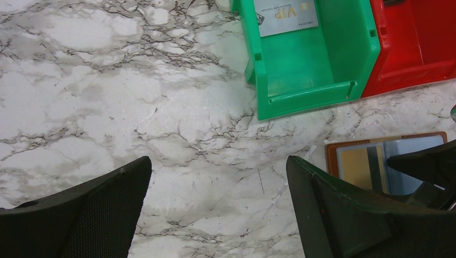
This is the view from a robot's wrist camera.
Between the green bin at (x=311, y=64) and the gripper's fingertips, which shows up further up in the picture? The green bin at (x=311, y=64) is further up in the picture.
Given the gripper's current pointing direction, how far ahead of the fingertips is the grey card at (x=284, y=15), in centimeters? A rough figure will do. Roughly 21 centimeters ahead of the tips.
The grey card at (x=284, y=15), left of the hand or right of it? For the grey card at (x=284, y=15), it's right.
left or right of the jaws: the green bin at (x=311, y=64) Right for the green bin at (x=311, y=64).
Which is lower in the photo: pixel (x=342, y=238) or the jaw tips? In the photo, pixel (x=342, y=238) appears lower than the jaw tips.
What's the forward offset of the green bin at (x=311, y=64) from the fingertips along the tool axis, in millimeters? 169 millimeters or so.
